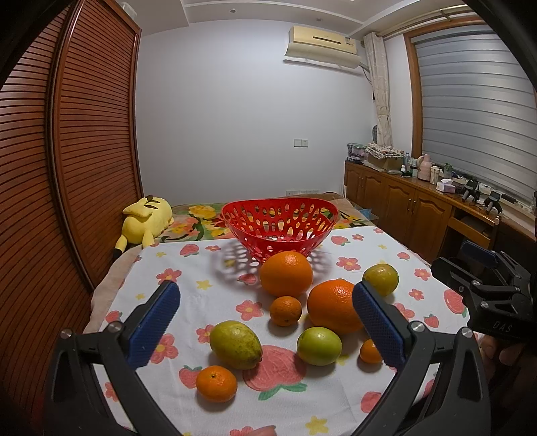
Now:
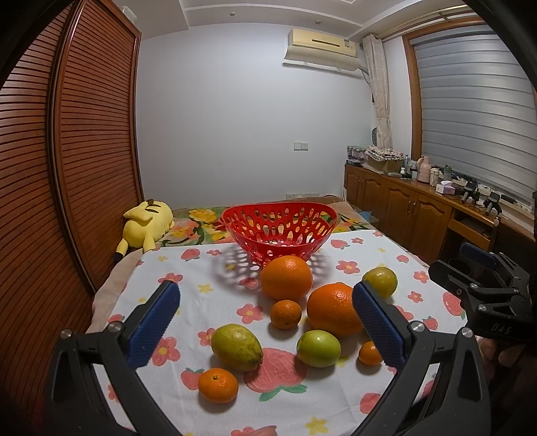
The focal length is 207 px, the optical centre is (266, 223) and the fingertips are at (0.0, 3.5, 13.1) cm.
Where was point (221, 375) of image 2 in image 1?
[219, 373]
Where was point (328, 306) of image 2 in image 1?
[329, 302]
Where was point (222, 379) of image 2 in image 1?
[220, 378]
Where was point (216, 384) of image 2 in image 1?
[214, 382]
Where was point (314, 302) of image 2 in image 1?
[315, 298]
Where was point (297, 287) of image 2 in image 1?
[298, 283]
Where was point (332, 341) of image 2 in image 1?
[333, 339]
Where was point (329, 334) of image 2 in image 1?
[329, 331]
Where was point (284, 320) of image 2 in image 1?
[283, 316]
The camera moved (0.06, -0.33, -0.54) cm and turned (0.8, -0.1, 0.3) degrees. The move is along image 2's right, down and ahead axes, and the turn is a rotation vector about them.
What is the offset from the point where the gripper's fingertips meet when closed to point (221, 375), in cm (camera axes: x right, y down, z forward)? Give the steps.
Same point in image 1: (219, 373)
Lens distortion: too large to triangulate
Depth ≈ 17.5 cm
Right of the camera ≈ -4.9 cm
Down from the camera ≈ 16.5 cm
From the fingertips = (right, down, depth) − fingertips = (-4.9, 16.5, 17.5) − (0.0, 3.5, 13.1) = (-4.9, 13.0, 4.4) cm
Between the fingers? no
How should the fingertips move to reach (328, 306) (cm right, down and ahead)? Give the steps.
Same point in image 1: (329, 302)
Lens distortion: small
Corrected for the turn = (329, 302) rotated by (-0.8, 0.1, -0.3) degrees = (330, 305)
Parallax in x = 330 − 328 = 2 px, too small to triangulate
Depth ≈ 23.8 cm
Right of the camera ≈ 7.8 cm
Down from the camera ≈ 10.5 cm
From the fingertips = (right, down, depth) − fingertips = (7.8, 10.5, 23.8) − (0.0, 3.5, 13.1) = (7.8, 7.0, 10.7) cm
Between the fingers? no
